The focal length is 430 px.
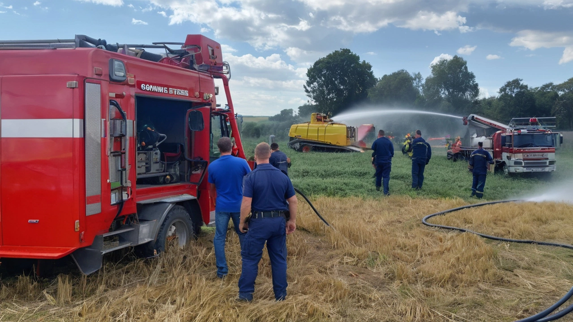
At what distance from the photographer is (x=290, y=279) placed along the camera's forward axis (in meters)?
5.23

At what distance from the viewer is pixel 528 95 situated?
37.8m

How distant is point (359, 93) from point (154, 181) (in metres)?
50.2

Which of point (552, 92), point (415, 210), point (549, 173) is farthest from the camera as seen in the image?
point (552, 92)

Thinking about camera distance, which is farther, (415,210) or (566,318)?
(415,210)

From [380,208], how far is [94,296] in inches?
264

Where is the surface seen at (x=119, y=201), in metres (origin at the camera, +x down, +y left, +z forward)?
(0.48, 1.97, 5.09)

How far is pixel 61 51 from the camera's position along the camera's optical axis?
4.66m

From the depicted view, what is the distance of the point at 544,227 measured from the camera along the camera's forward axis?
7.93 m

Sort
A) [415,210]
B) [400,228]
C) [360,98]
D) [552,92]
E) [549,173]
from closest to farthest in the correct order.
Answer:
[400,228] → [415,210] → [549,173] → [552,92] → [360,98]

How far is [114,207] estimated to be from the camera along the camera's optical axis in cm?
504

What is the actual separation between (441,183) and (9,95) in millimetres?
12035

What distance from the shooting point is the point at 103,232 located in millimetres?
4941

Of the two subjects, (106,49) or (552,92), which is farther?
(552,92)

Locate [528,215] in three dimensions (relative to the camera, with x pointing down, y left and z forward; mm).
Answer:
(1083, -4827, 8594)

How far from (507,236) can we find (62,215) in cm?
678

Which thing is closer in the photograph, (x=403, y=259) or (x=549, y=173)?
(x=403, y=259)

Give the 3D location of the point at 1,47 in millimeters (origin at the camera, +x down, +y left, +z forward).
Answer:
(-1343, 3358, 5086)

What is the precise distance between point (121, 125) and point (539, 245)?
21.1 ft

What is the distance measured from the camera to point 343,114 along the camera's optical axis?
5300 centimetres

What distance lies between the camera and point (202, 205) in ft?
22.9

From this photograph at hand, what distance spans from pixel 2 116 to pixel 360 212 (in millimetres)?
6701

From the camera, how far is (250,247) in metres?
4.46
